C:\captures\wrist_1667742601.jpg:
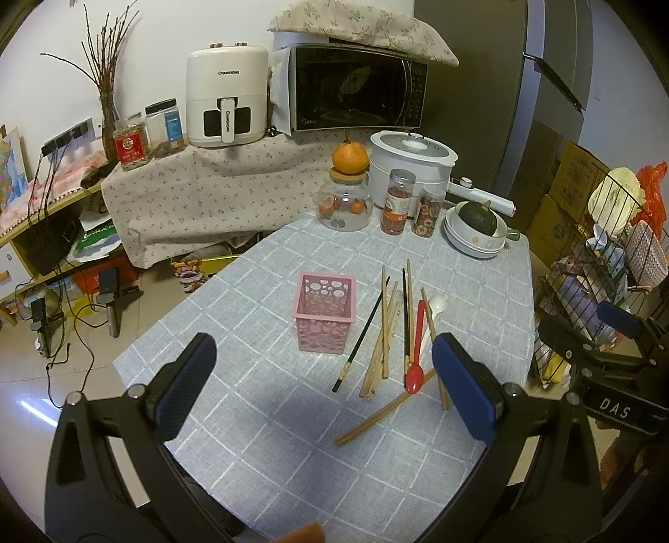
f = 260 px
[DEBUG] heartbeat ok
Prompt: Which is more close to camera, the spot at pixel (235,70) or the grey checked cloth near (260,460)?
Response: The grey checked cloth near (260,460) is closer.

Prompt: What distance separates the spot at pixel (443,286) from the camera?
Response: I'd estimate 47.5 centimetres.

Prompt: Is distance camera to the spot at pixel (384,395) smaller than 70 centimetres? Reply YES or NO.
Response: YES

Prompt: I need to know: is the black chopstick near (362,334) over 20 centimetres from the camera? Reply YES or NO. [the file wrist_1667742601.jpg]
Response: YES

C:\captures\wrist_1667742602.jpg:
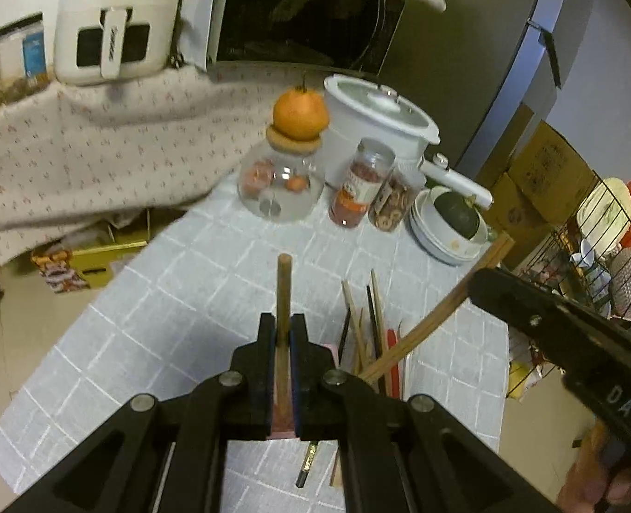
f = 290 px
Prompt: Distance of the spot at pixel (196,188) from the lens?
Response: Depth: 55.4 centimetres.

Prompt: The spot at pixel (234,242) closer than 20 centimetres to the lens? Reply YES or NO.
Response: NO

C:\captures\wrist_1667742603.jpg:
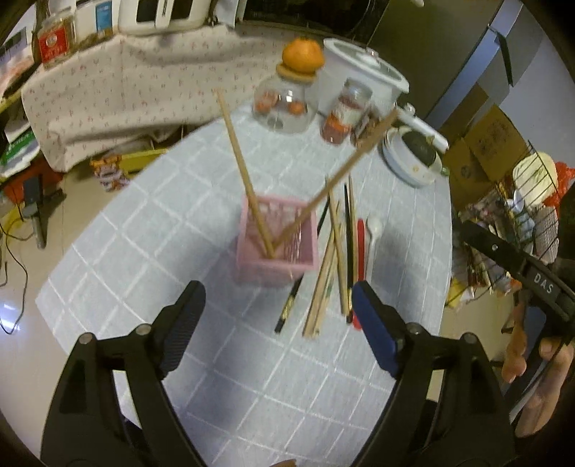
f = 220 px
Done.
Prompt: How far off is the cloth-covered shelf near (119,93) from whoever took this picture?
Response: 35.9 centimetres or so.

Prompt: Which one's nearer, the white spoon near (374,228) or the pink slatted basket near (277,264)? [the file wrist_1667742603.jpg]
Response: The pink slatted basket sits closer.

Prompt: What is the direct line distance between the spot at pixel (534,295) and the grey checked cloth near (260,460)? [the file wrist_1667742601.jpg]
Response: Straight line: 80.6 centimetres.

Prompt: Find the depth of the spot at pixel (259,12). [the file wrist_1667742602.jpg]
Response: It's roughly 34.2 centimetres from the lens.

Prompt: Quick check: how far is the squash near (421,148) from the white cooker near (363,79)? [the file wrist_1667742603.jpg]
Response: The distance is about 19.6 centimetres.

